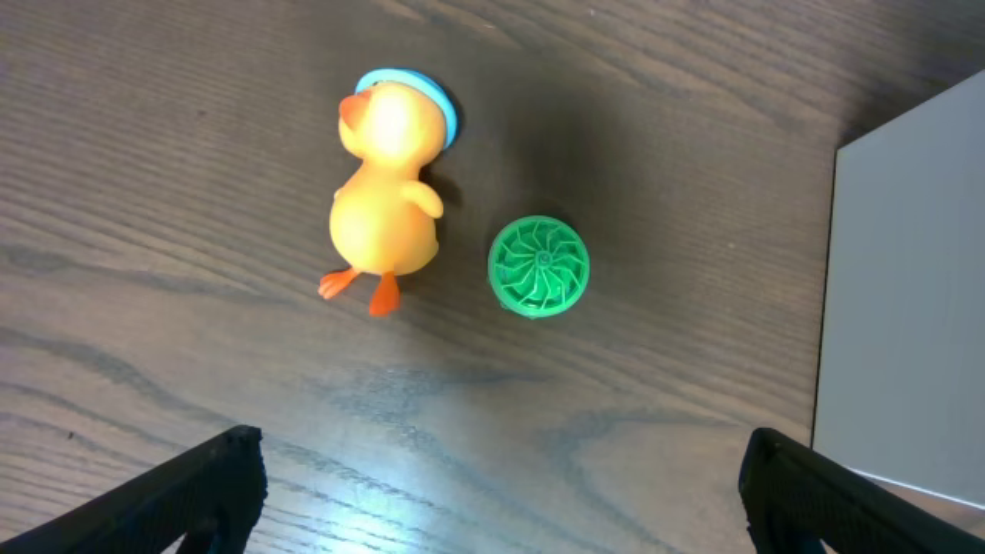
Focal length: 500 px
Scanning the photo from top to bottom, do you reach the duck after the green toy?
no
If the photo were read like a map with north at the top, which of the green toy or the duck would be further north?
the duck
